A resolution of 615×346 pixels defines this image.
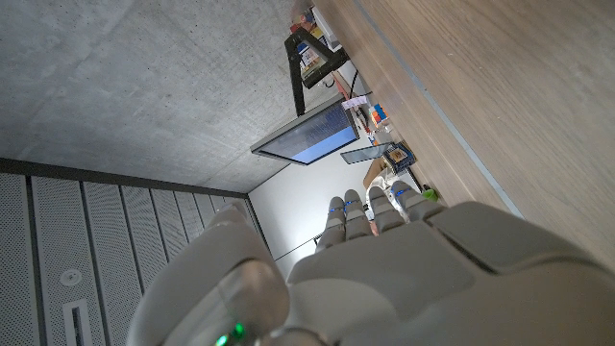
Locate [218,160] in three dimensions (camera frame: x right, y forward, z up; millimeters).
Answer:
(-799, 1894, 186)

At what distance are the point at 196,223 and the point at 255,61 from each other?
4.324ft

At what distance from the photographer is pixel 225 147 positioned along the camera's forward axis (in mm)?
1795

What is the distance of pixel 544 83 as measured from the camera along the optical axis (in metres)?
0.16

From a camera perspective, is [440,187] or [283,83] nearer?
[440,187]

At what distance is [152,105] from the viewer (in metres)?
1.18

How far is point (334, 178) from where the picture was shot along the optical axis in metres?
2.43

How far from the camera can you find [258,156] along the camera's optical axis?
2.16 metres

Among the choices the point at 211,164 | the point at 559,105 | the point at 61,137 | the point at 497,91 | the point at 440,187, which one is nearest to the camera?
the point at 559,105

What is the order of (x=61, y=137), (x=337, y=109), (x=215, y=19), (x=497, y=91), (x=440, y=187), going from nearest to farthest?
(x=497, y=91), (x=440, y=187), (x=337, y=109), (x=215, y=19), (x=61, y=137)

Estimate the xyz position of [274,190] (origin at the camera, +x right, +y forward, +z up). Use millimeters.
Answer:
(-423, 2642, -81)

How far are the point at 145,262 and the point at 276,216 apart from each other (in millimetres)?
1388

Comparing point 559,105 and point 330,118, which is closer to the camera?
point 559,105

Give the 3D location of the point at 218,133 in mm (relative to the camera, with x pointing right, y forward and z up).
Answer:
(-679, 1608, 351)

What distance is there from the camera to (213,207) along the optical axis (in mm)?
2128

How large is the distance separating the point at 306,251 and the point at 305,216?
1.168 ft

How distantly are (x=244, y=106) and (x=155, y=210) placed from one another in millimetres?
973

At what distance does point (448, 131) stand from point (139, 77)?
4.296 ft

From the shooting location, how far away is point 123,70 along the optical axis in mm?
973

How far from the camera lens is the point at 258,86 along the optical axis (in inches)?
56.14

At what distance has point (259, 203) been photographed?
2674 millimetres

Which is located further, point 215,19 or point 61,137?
point 61,137

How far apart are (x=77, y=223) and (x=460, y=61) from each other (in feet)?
5.67
